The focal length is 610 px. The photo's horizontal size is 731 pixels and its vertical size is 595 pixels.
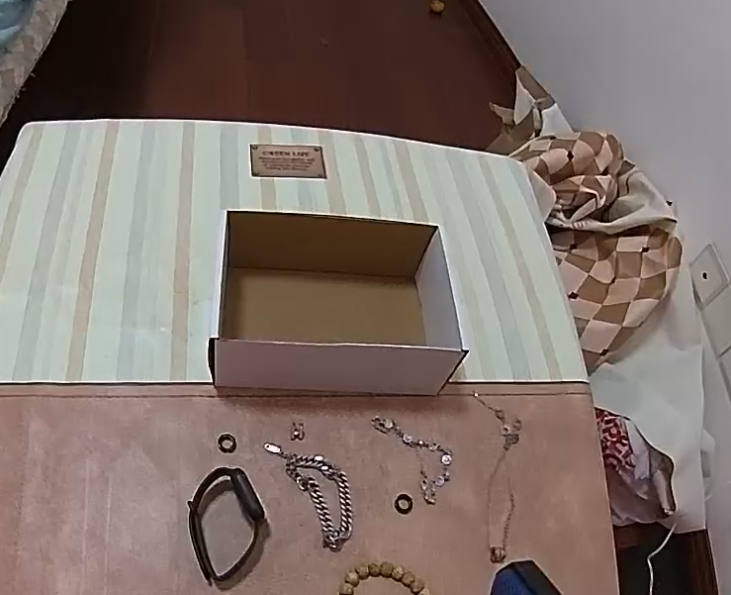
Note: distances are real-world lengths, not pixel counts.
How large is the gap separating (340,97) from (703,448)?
1104mm

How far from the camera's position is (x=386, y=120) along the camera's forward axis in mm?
1427

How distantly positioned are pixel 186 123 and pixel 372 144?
20.1 centimetres

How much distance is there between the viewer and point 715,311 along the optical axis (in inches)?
36.04

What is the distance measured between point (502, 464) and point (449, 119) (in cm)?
118.1

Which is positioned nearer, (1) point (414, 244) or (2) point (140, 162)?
(1) point (414, 244)

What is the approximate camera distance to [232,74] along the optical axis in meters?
1.430

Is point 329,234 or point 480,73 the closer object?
point 329,234

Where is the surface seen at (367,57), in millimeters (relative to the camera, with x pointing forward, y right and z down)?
(1589, 29, -659)

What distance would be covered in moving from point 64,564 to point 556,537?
14.45 inches

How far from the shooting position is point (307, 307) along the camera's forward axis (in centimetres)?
50.5

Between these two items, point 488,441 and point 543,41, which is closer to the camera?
point 488,441

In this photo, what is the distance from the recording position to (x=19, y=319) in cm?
44.3

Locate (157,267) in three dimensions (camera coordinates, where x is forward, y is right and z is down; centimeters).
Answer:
(50.1, -17.7, -2.8)

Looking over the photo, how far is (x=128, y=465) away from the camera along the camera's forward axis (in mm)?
395

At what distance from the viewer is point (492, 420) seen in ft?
1.583

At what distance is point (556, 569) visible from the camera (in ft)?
1.375

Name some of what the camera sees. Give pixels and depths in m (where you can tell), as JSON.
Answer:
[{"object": "table", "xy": [85, 251], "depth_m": 0.496}, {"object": "open white cardboard box", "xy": [337, 370], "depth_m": 0.436}, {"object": "black wristband", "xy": [228, 524], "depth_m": 0.388}, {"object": "thick silver chain", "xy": [322, 494]}, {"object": "thin silver bracelet", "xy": [421, 454]}, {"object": "fine necklace", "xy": [502, 479]}]
